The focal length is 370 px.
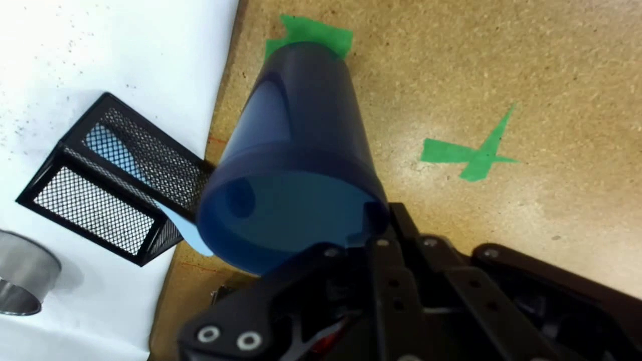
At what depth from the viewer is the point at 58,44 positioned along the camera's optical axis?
0.250m

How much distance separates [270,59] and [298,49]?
20mm

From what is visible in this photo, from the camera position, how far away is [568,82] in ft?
0.787

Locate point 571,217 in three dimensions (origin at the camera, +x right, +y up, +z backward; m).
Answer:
(0.224, -0.031, -0.332)

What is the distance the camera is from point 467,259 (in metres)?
0.123

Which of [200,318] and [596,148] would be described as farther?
[596,148]

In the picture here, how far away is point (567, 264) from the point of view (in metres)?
0.384

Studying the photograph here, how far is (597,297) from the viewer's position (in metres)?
0.099

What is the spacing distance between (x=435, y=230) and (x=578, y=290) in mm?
262

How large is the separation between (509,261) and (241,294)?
0.082 meters

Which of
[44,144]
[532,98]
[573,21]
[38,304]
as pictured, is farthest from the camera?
[38,304]

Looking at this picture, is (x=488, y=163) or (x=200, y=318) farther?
(x=488, y=163)

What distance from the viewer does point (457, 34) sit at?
22.4 centimetres

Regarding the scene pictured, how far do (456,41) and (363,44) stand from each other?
0.056 metres

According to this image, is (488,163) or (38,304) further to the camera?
(38,304)

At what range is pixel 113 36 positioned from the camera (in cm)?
24.3

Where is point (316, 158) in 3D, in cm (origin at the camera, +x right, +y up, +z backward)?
(-0.2, 0.9, -13.4)

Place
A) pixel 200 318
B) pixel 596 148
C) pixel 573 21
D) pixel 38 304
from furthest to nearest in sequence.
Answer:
pixel 38 304, pixel 596 148, pixel 573 21, pixel 200 318

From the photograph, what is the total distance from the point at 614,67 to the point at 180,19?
0.273m

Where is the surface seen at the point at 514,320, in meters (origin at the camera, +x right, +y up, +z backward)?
(0.043, -0.031, -0.082)

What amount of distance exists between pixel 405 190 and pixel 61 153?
26.9cm

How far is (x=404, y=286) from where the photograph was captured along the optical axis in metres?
0.096

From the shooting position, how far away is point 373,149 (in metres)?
0.294
